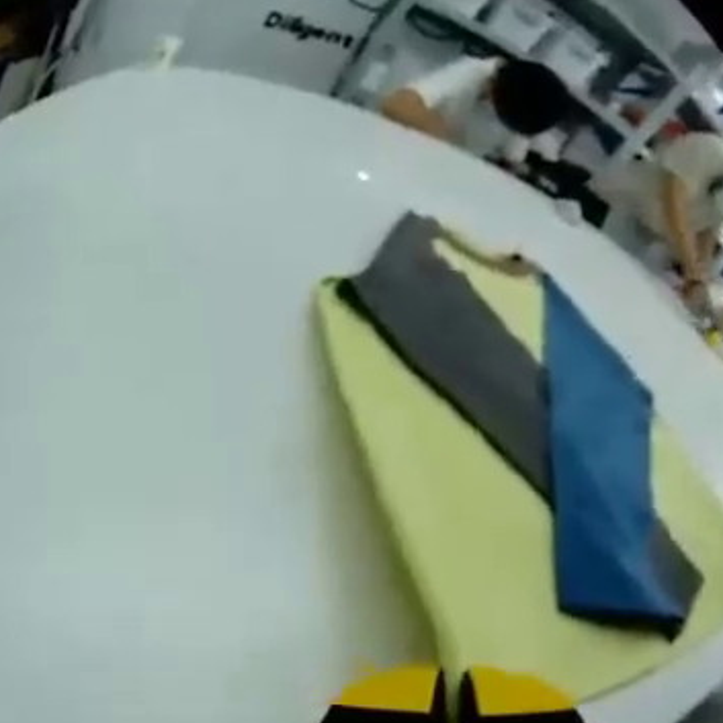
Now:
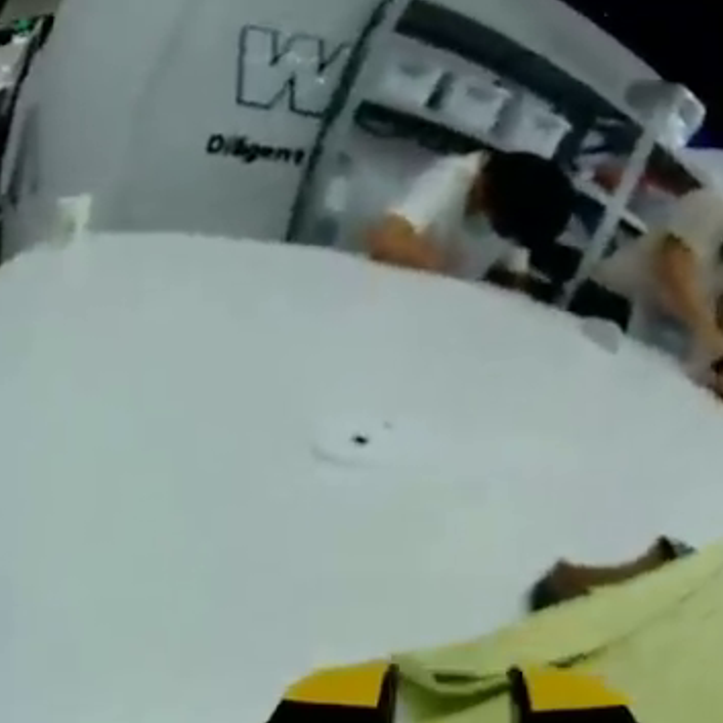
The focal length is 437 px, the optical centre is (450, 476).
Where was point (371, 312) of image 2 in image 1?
[372, 137]
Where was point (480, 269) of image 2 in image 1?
[482, 148]
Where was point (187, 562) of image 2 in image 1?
[234, 171]
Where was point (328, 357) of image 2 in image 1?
[333, 142]
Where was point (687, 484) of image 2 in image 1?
[580, 283]
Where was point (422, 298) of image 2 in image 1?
[416, 143]
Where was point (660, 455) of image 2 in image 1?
[565, 264]
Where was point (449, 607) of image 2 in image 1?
[359, 215]
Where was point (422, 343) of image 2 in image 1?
[401, 157]
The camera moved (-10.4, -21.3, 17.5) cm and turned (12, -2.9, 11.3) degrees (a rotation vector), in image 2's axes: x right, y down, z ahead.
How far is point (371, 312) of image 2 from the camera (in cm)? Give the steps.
Match in image 1: (372, 137)
Lens distortion: too large to triangulate
Depth by eye ≈ 52.1 cm
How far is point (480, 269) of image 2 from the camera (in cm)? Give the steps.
Match in image 1: (482, 148)
Lens distortion: too large to triangulate
Depth by eye ≈ 108.6 cm
